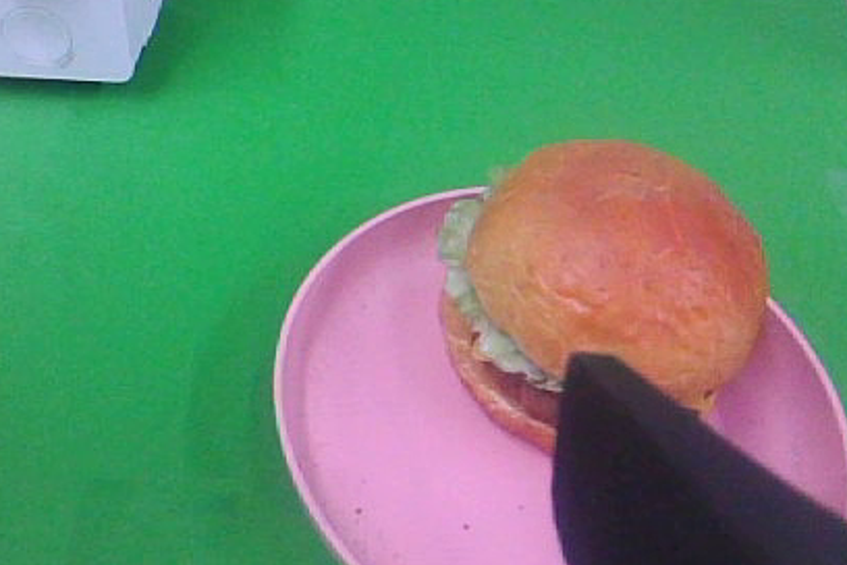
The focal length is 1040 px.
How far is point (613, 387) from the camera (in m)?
0.11
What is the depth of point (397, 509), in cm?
37.6
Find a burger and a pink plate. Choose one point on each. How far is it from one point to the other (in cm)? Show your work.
Burger: pixel (609, 279), depth: about 32.6 cm
Pink plate: pixel (391, 466), depth: about 38.7 cm
Gap in the image plane: about 9.9 cm
Depth gap = 38.7 - 32.6 = 6.1 cm
Total distance = sqrt(gap in the image plane^2 + depth gap^2) = sqrt(9.9^2 + 6.1^2) = 11.6 cm
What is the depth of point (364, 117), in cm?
54.0
